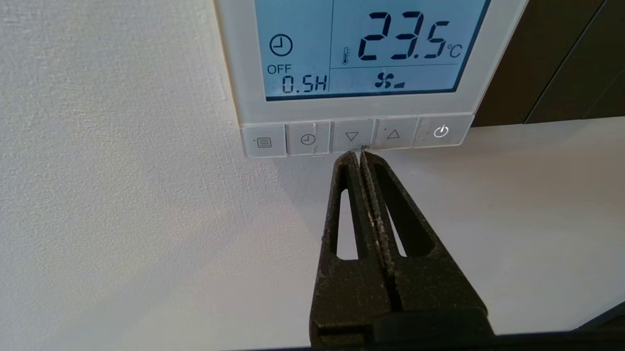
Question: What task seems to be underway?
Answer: Pressing a button on a thermostat

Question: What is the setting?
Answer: Indoors, at a white wall

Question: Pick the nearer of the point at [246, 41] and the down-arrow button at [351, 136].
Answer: The point at [246, 41].

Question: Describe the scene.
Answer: A white control panel with a lit blue display is mounted on a white wall, with a row of five buttons along its bottom edge. The display reads 23.5°C, with a clock symbol, OFF and 0.5H at the left. A black two-fingered gripper points up at the buttons, and a dark brown surface is visible at the upper right.

